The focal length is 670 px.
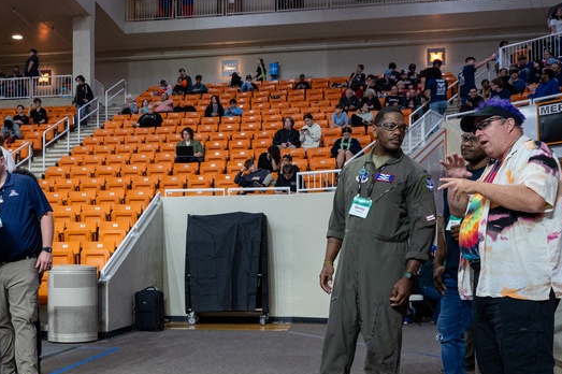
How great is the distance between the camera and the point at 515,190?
288cm

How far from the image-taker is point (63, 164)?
13041 millimetres

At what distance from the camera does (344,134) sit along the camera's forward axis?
11.8 m

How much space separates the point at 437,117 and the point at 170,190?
17.6 feet

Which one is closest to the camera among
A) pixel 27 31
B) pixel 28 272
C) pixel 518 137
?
pixel 518 137

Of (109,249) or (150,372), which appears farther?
(109,249)

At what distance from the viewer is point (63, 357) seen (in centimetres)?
604

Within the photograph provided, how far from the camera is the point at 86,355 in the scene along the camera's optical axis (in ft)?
20.4

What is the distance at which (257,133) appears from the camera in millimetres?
14041

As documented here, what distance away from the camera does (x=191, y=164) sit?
11.8 m

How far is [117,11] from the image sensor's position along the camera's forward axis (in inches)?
777

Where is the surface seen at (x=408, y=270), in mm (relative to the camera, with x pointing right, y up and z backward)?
(651, -435, -3506)

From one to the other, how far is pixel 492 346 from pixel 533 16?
63.2 ft

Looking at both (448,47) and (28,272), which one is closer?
(28,272)

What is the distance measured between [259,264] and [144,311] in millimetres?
1884

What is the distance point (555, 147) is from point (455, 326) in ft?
25.1

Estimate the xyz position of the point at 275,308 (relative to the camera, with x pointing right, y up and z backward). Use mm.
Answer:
(-87, -1803, -9751)

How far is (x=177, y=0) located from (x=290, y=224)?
13207mm

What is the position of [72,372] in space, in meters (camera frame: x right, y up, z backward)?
(-1.71, -1.52, -5.22)

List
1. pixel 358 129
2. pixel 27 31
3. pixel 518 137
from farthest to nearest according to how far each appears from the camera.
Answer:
pixel 27 31
pixel 358 129
pixel 518 137

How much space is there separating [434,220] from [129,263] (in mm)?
5733

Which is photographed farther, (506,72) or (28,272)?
(506,72)

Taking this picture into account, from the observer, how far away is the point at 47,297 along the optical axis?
7483 millimetres
